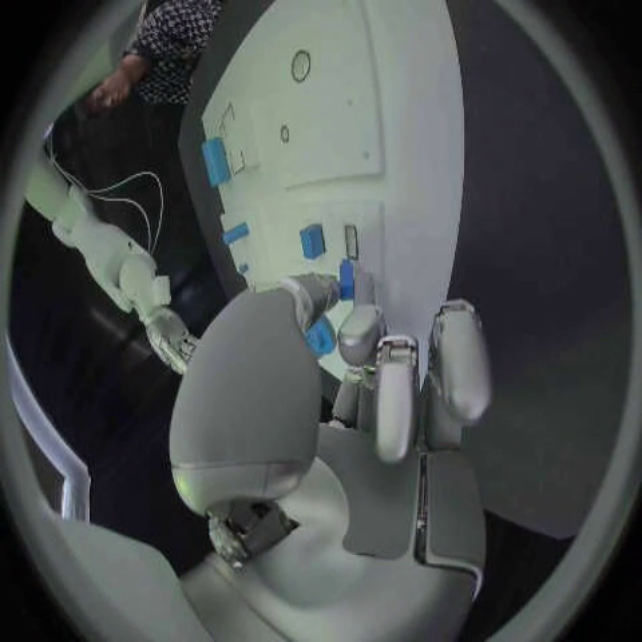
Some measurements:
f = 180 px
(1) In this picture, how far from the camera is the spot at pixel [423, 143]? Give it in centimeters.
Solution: About 7.5 cm.
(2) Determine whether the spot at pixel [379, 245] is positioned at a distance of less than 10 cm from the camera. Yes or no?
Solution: No.
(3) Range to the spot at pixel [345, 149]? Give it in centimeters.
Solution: About 10.1 cm.
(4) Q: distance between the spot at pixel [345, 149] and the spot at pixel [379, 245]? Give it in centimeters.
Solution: About 6.0 cm.
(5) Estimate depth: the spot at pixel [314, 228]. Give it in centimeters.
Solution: About 14.7 cm.
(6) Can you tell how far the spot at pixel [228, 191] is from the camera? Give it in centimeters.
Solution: About 25.6 cm.
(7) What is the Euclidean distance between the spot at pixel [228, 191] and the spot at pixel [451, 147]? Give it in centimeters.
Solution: About 31.8 cm.
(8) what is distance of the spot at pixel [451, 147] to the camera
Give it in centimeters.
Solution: About 6.6 cm.
